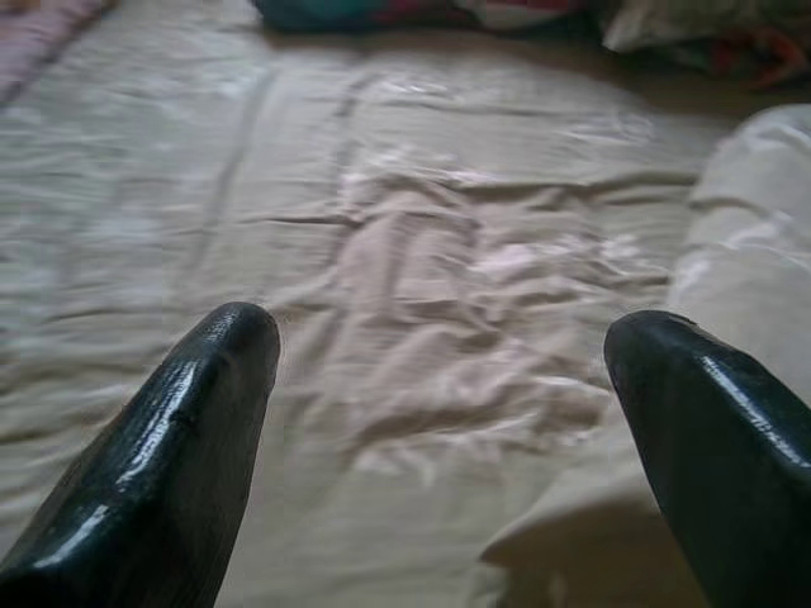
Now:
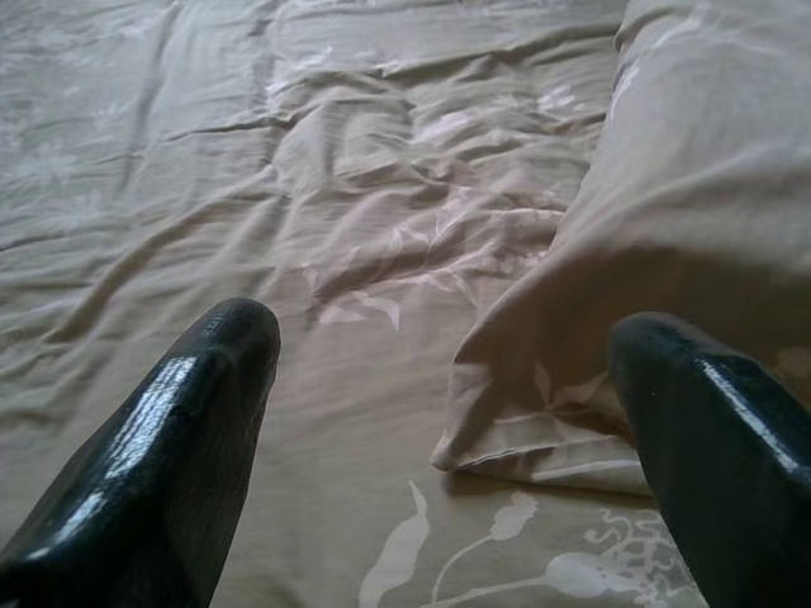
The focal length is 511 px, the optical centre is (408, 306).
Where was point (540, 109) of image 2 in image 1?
[603, 256]
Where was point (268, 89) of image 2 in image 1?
[344, 178]
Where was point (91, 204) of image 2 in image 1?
[163, 280]
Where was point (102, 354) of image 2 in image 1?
hidden
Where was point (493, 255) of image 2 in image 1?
[532, 428]
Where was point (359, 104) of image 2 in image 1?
[428, 218]
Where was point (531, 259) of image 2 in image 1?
[569, 437]
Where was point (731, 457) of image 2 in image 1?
on the gripper
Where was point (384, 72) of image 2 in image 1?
[458, 184]
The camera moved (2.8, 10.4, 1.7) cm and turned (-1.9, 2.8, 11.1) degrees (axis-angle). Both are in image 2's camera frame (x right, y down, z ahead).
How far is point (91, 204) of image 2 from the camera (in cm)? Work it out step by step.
Match in image 1: (163, 280)
Lens distortion: small
Corrected for the turn = (163, 280) rotated by (1.9, -2.8, -11.1) degrees = (129, 314)
Shift in y = 314 - 204 = 110 px
Pixels from centre = 314 - 306 = 8 px
Depth = (focal length * move down - pixels from centre * move ahead) / shift = (511 * 10.4 - 8 * 1.7) / 110 = (5314.4 - 13.6) / 110 = 5300.8 / 110 = 48.2 cm
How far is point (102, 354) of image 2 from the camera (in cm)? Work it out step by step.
Match in image 1: hidden, so can't triangulate
Depth ≈ 35.9 cm
